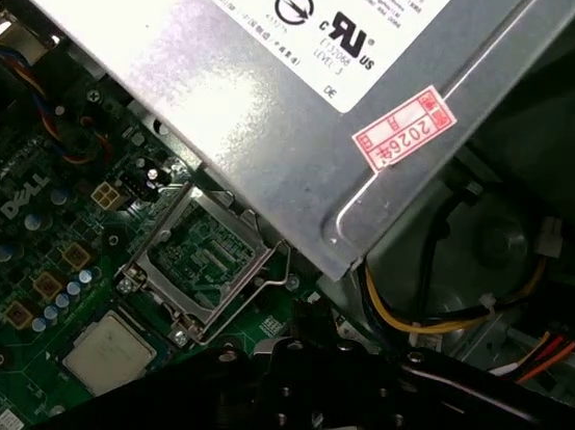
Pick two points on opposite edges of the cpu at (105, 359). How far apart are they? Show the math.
True size ≈ 3.3 cm
Edges: (83, 383), (135, 330)
Apparent size = √((135 - 83)² + (383 - 330)²) = 74 px
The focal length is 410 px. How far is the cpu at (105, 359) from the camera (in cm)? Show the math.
Distance from the camera = focal length × true size / apparent size = 410 × 3.3 / 74 = 18.3 cm
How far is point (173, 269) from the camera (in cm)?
19.7
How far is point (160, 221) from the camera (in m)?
0.185
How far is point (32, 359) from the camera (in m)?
0.190
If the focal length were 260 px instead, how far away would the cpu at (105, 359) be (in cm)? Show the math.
Distance from the camera = focal length × true size / apparent size = 260 × 3.3 / 74 = 11.6 cm
